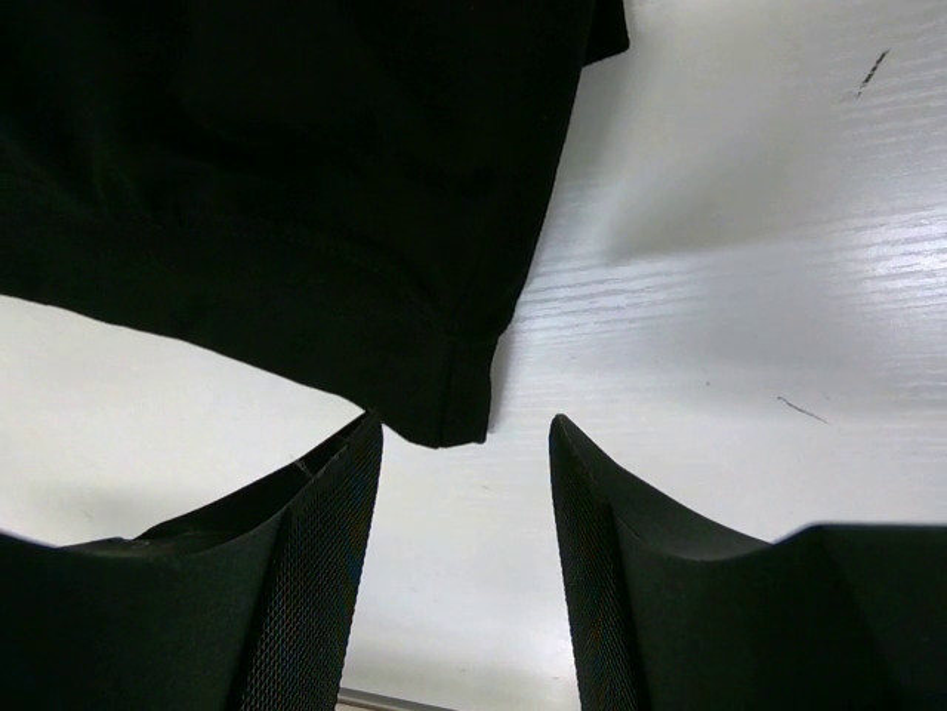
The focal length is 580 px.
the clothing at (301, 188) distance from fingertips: 0.10 m
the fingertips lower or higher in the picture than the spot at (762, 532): higher
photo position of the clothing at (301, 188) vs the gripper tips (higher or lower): higher
